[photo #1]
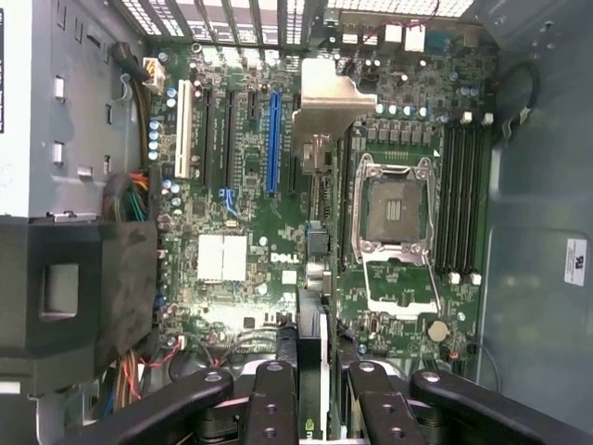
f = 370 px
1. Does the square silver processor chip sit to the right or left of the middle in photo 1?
Right
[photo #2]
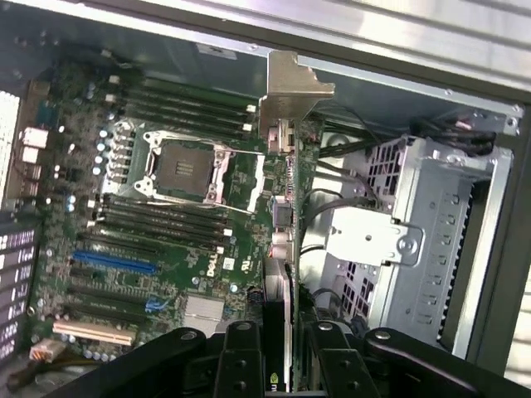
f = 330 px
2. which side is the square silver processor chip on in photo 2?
Left
